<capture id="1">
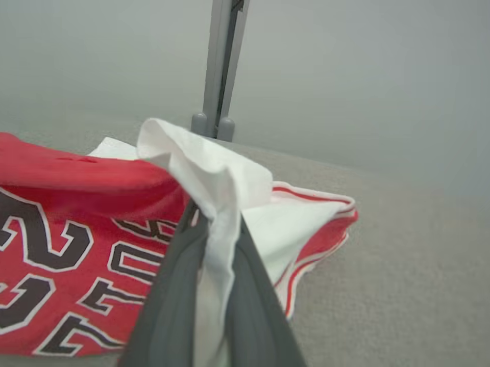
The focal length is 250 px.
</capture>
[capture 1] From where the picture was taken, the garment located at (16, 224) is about 17 cm away.
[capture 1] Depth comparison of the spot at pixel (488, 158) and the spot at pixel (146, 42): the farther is the spot at pixel (488, 158).
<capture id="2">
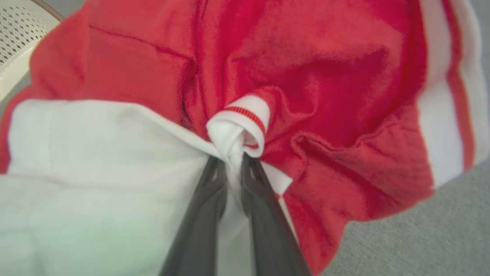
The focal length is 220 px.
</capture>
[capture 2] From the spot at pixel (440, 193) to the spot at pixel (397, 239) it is 5 cm.
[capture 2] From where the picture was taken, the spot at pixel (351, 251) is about 13 cm away.
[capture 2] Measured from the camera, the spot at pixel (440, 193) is 15 cm away.
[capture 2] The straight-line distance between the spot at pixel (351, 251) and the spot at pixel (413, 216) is 5 cm.
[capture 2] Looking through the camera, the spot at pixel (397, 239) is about 14 cm away.
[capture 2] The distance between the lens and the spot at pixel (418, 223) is 14 cm.
